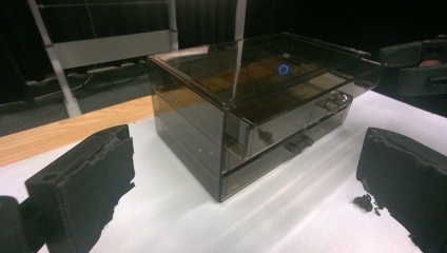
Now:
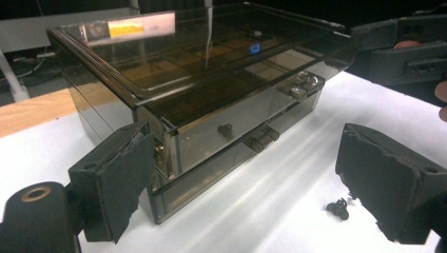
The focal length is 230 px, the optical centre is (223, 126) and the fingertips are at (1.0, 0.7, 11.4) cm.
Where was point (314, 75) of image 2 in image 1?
[344, 93]
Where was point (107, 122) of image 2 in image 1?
[191, 123]
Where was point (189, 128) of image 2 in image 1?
[259, 125]
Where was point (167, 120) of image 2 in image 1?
[246, 119]
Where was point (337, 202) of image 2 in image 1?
[363, 197]
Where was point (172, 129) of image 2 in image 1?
[251, 125]
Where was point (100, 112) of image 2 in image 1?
[186, 116]
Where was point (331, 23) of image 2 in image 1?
[359, 51]
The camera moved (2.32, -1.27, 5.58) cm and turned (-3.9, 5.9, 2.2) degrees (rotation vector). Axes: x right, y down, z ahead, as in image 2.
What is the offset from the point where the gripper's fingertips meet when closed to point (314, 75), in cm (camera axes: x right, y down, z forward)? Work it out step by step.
In image 1: (344, 93)
Lens distortion: small
Without the rotation = (344, 93) rotated by (3.9, -5.9, -2.2) degrees = (315, 75)
Shift in x = 315 - 314 = 1 px, too small to triangulate
Depth by eye: about 17.6 cm
Right of the camera = (x - centre x) * depth / focal length = (314 - 223) * 17.6 / 230 = 7.0 cm
Down from the camera = (y - centre y) * depth / focal length = (75 - 126) * 17.6 / 230 = -3.9 cm
From the fingertips = (right, down, depth) - fingertips = (7.0, -3.9, 17.6) - (1.0, 0.7, 11.4) = (6.0, -4.6, 6.2) cm
If I closed now, would that point be between the fingertips? no
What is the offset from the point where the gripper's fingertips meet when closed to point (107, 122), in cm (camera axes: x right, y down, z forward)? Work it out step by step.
In image 1: (191, 123)
Lens distortion: small
Without the rotation = (191, 123) rotated by (3.9, -5.9, -2.2) degrees = (166, 109)
Shift in x = 166 - 107 = 59 px
Pixels from centre = 166 - 223 = -57 px
Depth = (focal length * move right - pixels from centre * move ahead) / shift = (230 * 2.32 - (-57) * 5.58) / 59 = (533.6 - (-318.06)) / 59 = 851.66 / 59 = 14.4 cm
Right of the camera = (x - centre x) * depth / focal length = (107 - 223) * 14.4 / 230 = -7.3 cm
Down from the camera = (y - centre y) * depth / focal length = (122 - 126) * 14.4 / 230 = -0.3 cm
From the fingertips = (right, down, depth) - fingertips = (-7.3, -0.3, 14.4) - (1.0, 0.7, 11.4) = (-8.3, -1.0, 3.0) cm
If I closed now, would that point be between the fingertips? no
